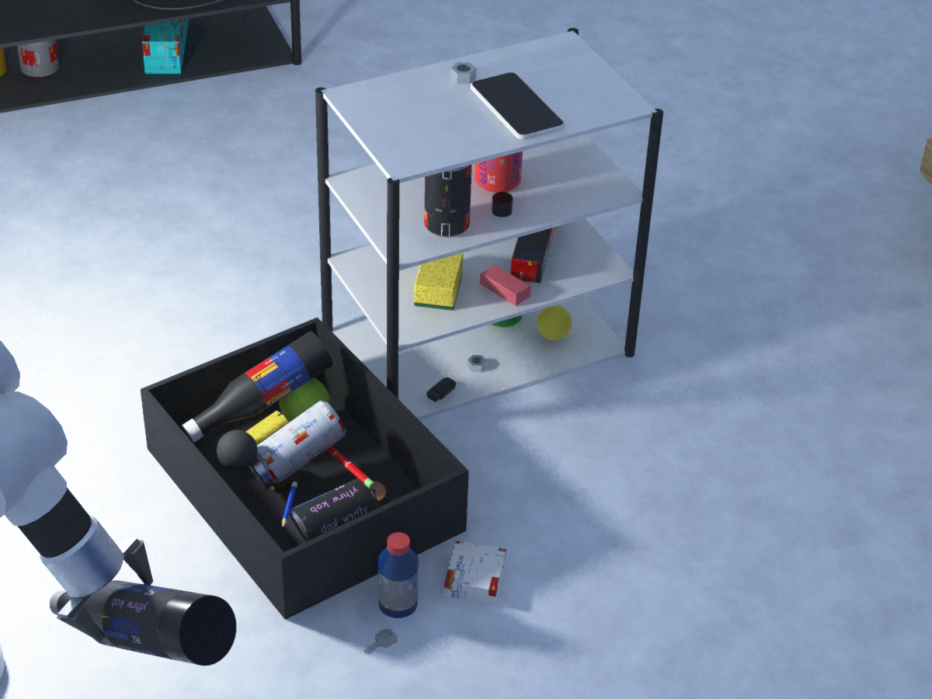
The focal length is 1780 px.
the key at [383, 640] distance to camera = 2.4m
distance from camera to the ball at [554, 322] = 2.8m
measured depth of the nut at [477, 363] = 2.8m
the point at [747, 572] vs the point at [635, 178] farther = The point at [635, 178]
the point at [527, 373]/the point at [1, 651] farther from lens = The point at [527, 373]
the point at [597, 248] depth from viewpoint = 2.8m
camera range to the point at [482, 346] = 2.8m
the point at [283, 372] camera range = 2.6m
